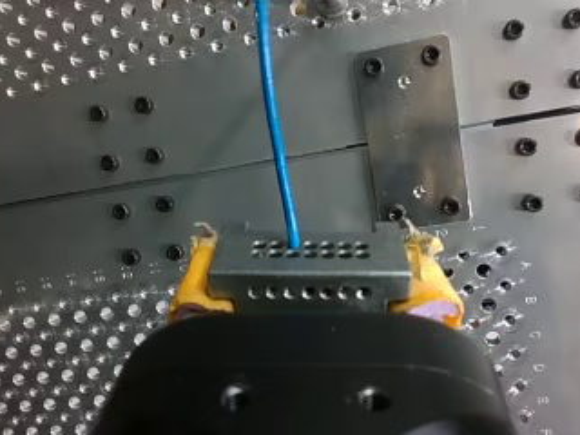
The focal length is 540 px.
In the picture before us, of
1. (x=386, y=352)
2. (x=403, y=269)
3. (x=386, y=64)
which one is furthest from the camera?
(x=386, y=64)

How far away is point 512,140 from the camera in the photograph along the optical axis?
0.955 feet

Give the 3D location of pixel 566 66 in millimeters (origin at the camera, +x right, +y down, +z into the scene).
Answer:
(144, -79, 280)

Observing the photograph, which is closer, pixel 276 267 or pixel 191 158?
pixel 276 267

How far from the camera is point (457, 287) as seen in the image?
0.310m

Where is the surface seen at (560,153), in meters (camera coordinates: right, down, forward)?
(0.144, -0.034, 0.286)

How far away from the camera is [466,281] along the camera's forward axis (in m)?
0.308

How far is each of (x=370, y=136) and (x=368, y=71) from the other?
0.116 ft

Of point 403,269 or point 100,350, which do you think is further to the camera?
point 100,350

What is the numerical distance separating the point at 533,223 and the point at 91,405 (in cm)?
31.1

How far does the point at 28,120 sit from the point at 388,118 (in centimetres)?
22.9

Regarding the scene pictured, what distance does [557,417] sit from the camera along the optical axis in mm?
309

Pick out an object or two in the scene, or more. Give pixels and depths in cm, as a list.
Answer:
- connector (305,267): 11.7 cm

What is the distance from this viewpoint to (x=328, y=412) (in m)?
0.070

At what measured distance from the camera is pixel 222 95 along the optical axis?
324 mm

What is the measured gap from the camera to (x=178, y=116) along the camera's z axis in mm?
333

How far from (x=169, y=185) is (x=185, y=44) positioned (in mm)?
85

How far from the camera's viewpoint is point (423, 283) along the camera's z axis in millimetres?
120
